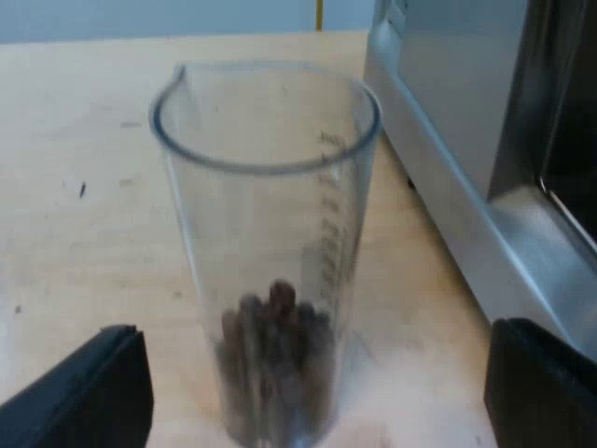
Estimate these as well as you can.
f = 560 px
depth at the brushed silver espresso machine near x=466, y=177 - 22.0 centimetres
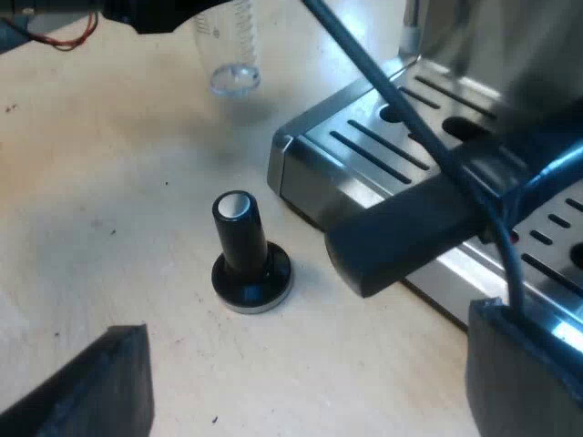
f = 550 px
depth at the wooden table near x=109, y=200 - 41.0 centimetres
